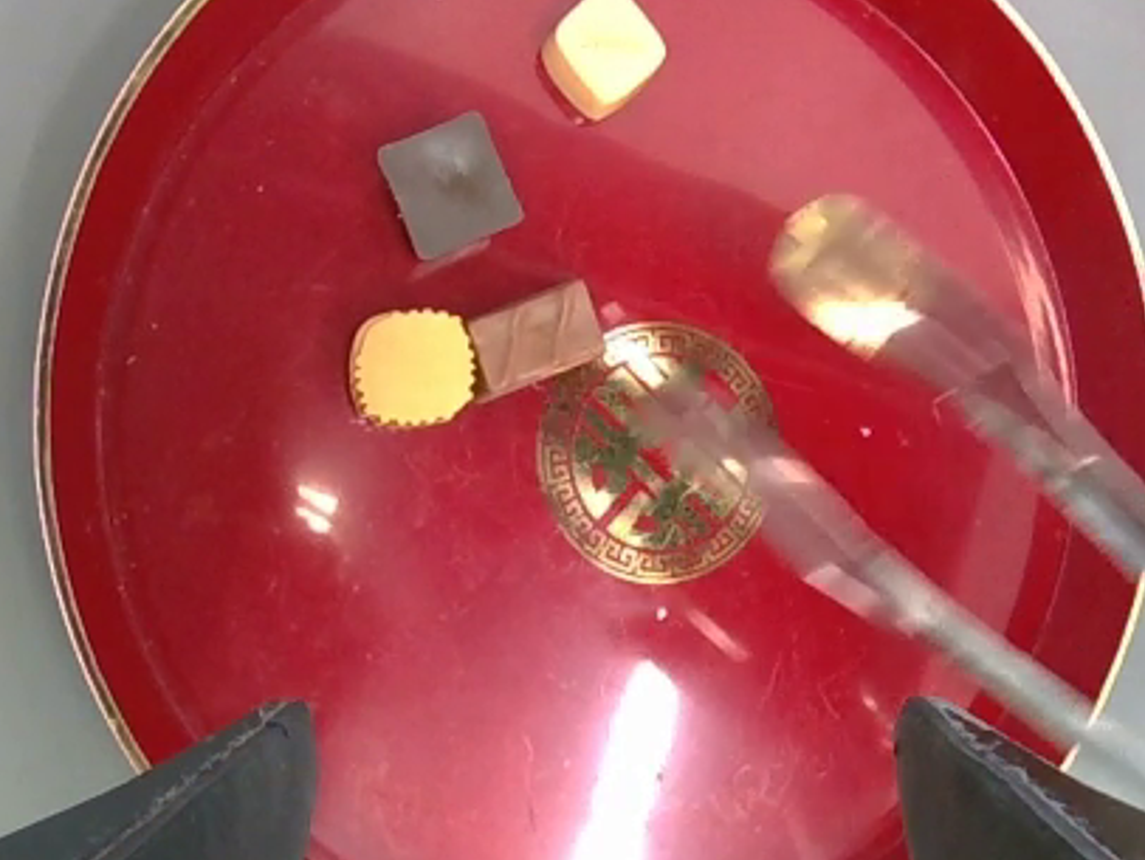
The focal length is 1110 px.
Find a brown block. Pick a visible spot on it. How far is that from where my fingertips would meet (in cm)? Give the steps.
Where the fingertips would meet: pixel (602, 727), depth ≈ 14.9 cm
Brown block: pixel (537, 336), depth ≈ 26.9 cm
Ahead = object depth - fingertip depth = 26.9 - 14.9 = 12.0 cm
Right of the fingertips ≈ -1.5 cm
Down from the fingertips ≈ -8.0 cm
Distance = √(ahead² + right² + down²) = √(12.0² + (-1.5)² + (-8.0)²) = 14.5 cm
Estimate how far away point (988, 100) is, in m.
0.313
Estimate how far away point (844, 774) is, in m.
0.325
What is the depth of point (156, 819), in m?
0.101
